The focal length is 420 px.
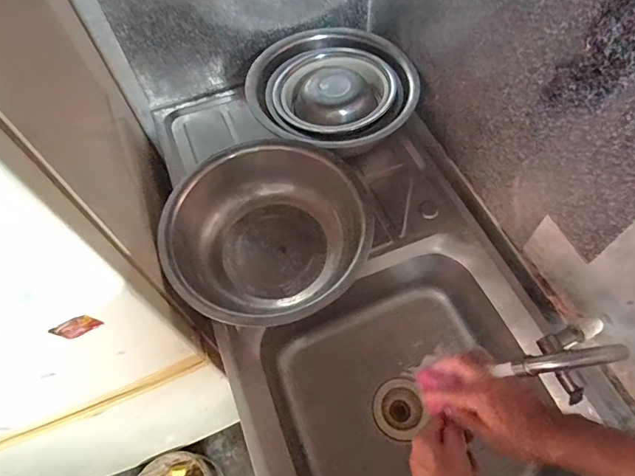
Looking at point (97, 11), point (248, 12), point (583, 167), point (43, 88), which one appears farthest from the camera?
point (248, 12)

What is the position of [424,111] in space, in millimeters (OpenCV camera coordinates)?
(233, -274, 901)

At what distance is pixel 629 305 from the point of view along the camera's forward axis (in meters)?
0.537

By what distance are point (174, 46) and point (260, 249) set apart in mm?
456

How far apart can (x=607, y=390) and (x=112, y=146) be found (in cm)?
87.5

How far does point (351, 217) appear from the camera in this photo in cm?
74.6

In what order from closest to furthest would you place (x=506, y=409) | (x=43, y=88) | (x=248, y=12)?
1. (x=506, y=409)
2. (x=43, y=88)
3. (x=248, y=12)

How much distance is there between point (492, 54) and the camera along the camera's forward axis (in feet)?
2.062

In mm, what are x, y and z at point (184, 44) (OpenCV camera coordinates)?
(-270, -394, 875)

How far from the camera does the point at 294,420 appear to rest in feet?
2.529

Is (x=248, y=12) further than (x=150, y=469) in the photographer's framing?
No

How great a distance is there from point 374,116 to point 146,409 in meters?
0.971

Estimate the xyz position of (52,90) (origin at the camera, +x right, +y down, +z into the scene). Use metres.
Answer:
(-0.370, -0.207, 0.611)

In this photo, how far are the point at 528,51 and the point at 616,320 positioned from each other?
1.281 feet

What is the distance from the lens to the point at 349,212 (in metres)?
0.749

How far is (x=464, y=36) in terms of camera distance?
67.9 centimetres

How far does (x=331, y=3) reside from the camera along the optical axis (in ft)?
3.050

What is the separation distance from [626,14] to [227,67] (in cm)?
76.7

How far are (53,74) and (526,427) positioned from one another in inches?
29.75

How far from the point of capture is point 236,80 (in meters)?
0.991

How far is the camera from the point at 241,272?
2.517ft

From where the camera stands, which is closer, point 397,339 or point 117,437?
point 397,339

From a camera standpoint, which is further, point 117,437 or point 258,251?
point 117,437
